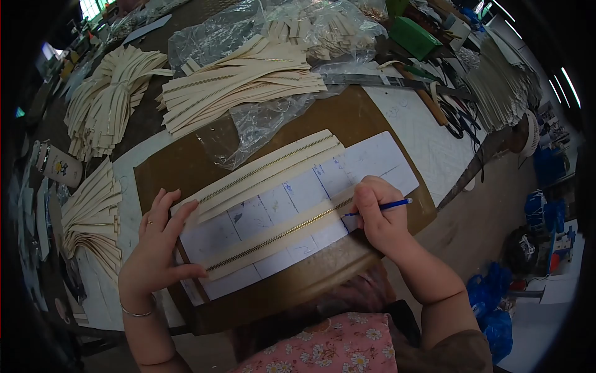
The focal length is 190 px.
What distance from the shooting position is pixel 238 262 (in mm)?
235

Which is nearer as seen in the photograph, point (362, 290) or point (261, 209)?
point (261, 209)

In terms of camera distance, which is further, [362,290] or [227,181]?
[362,290]

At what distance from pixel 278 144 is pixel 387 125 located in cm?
20.6

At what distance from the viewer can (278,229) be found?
0.830 feet

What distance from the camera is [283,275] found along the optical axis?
239mm

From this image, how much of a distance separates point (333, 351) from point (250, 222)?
0.202 meters

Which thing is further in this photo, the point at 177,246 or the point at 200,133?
the point at 200,133

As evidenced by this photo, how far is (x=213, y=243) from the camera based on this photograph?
0.781ft

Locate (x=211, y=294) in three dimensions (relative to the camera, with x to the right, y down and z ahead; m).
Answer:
(-0.126, 0.148, 0.219)

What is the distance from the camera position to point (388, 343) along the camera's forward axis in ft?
0.507

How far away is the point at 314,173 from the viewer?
0.905 feet

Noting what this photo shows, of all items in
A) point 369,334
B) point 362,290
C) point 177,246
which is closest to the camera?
point 369,334

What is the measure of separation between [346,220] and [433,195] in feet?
0.635

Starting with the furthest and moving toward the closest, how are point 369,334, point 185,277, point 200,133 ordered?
point 200,133
point 185,277
point 369,334

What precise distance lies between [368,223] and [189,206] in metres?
0.230

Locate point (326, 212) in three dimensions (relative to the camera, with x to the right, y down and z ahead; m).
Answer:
(0.037, 0.031, 0.263)

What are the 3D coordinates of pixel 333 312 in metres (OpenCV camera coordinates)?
(0.057, 0.211, 0.279)

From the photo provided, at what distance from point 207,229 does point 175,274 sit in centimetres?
8.0

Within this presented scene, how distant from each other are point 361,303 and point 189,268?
0.314m

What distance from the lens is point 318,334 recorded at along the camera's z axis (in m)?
0.207

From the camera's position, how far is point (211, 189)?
25.2 centimetres

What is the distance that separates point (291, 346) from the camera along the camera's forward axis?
0.188m
